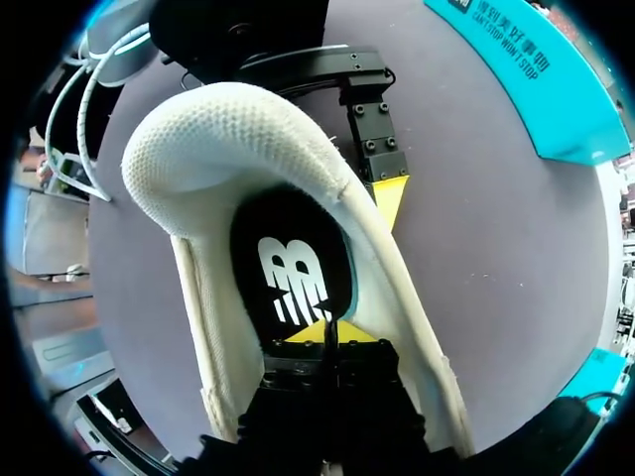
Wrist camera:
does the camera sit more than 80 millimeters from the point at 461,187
Yes.
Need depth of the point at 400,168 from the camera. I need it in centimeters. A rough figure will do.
About 10 centimeters.
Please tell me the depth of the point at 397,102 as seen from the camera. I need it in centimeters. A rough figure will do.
About 14 centimeters.
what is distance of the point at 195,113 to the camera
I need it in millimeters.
About 41 millimeters.
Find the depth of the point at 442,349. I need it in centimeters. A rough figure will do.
About 13 centimeters.
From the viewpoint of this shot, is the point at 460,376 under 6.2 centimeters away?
No.
